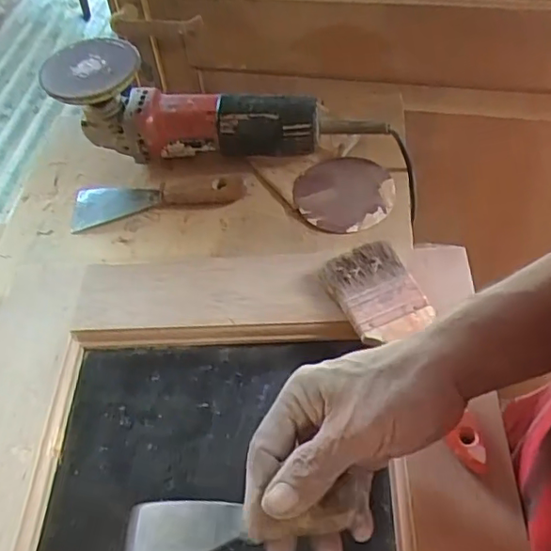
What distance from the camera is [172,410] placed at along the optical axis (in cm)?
44.6

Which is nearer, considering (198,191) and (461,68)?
(198,191)

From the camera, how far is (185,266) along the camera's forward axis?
515 millimetres

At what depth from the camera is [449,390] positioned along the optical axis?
1.076ft

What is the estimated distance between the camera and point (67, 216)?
2.019 feet

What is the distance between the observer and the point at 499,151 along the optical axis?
88.0 cm

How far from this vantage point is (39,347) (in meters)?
0.48

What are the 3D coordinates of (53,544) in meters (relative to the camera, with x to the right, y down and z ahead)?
(-0.150, 0.182, 0.391)

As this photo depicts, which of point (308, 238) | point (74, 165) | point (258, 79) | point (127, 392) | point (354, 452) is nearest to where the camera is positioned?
point (354, 452)

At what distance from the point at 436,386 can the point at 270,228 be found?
285 mm

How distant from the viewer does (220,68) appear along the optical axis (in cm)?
85.6

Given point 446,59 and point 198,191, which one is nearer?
point 198,191

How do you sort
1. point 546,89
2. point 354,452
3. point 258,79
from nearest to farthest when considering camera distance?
point 354,452, point 546,89, point 258,79

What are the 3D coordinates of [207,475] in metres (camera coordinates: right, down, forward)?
(-0.048, 0.141, 0.409)

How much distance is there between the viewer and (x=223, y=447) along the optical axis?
42.3 cm

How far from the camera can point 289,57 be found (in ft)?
2.69

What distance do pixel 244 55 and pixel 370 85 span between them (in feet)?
0.61

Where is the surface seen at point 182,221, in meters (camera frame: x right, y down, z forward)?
(-0.093, -0.054, 0.582)

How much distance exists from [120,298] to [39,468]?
14.8 centimetres

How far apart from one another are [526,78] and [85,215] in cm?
57.8

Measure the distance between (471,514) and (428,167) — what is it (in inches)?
25.90

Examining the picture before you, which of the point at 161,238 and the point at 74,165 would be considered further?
the point at 74,165

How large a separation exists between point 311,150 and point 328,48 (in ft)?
0.89
